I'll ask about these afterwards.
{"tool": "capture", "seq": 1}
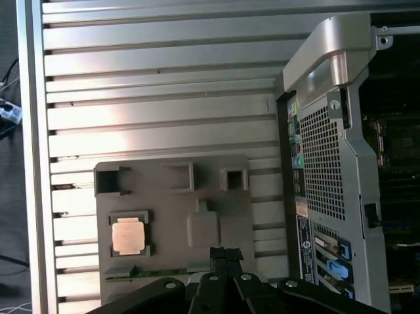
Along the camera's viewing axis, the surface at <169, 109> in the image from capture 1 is 38 cm out.
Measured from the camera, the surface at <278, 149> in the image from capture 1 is 38 cm away.
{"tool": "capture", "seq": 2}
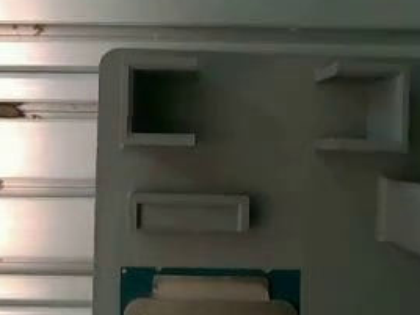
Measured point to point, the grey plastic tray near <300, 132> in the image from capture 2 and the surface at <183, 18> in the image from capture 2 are 8 cm apart.
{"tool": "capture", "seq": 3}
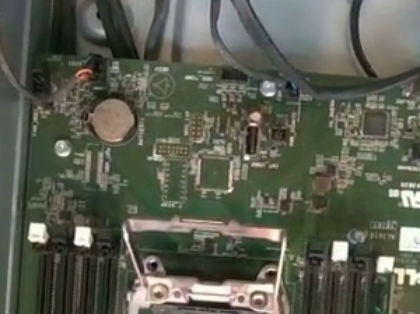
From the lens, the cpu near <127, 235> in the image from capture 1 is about 35 cm away.
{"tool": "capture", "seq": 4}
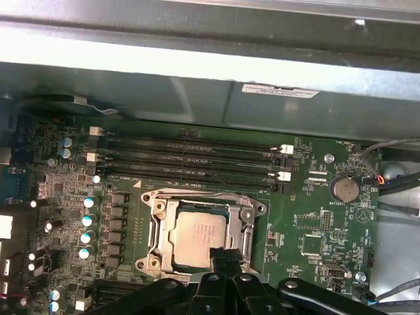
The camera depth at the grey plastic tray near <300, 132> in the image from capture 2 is 31 cm.
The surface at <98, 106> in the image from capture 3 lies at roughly 27 cm from the camera.
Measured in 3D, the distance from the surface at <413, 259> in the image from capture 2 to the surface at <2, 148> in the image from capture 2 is 21 cm.
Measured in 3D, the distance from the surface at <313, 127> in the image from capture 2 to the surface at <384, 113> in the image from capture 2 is 4 cm.
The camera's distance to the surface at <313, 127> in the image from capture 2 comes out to 31 cm.
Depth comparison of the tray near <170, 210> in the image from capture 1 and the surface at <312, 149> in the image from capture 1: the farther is the tray near <170, 210> in the image from capture 1.
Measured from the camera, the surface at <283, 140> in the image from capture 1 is 36 cm away.
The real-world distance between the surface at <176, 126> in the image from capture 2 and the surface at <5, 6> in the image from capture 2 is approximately 11 cm.
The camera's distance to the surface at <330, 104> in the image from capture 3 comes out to 27 cm.
